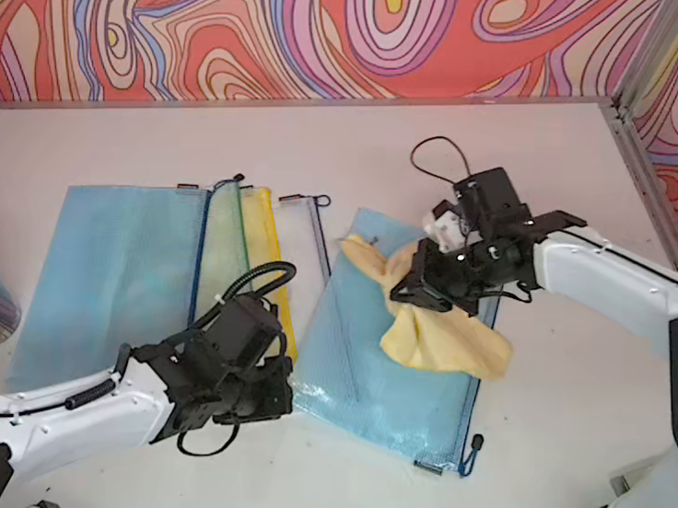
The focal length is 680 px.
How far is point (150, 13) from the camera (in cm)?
112.1
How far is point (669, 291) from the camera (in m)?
0.53
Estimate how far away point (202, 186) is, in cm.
110.1
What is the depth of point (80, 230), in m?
1.06
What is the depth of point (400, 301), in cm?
88.0
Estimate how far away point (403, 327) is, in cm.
86.1
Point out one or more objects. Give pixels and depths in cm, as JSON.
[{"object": "white blue-zip document bag", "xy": [305, 223], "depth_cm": 106.8}, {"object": "yellow document bag", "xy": [260, 226], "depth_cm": 105.2}, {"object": "blue document bag", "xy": [116, 271], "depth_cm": 101.3}, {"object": "green zip document bag", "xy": [224, 258], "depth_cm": 101.2}]
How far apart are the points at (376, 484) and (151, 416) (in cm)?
38.0
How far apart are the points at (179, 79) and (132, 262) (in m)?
0.38
